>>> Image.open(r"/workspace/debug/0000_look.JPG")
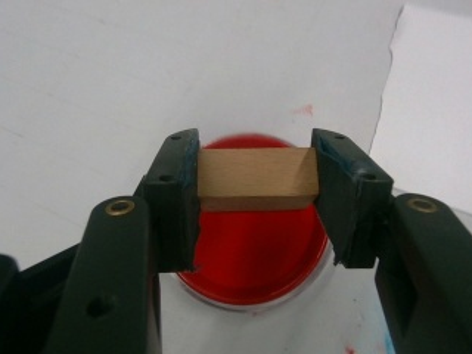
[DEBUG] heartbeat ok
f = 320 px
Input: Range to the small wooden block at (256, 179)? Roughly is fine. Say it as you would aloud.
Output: four inches
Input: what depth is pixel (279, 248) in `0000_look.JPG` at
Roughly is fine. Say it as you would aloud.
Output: five inches
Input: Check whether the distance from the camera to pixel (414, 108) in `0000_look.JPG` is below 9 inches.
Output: yes
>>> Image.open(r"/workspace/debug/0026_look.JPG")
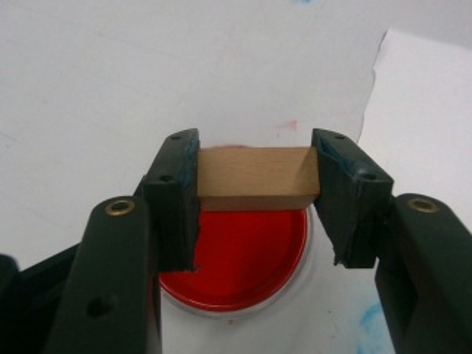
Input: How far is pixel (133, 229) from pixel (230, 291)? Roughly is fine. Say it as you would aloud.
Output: three inches
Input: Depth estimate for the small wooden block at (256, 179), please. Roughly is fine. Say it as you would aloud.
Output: four inches
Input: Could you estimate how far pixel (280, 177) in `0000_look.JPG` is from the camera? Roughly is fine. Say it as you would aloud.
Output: four inches
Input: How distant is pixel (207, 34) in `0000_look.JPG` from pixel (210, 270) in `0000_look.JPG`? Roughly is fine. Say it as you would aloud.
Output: five inches
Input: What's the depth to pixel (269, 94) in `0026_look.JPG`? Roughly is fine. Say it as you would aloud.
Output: seven inches
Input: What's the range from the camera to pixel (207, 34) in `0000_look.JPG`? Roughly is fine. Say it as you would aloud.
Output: eight inches
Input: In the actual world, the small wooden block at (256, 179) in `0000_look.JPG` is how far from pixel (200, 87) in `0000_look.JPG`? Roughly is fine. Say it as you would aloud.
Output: four inches
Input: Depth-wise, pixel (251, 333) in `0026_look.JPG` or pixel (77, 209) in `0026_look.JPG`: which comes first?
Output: pixel (251, 333) in `0026_look.JPG`
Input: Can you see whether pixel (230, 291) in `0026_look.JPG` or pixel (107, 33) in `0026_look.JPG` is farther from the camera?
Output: pixel (107, 33) in `0026_look.JPG`
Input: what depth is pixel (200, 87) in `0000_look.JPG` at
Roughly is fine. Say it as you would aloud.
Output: seven inches
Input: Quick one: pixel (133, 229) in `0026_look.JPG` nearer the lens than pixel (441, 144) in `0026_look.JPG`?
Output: yes
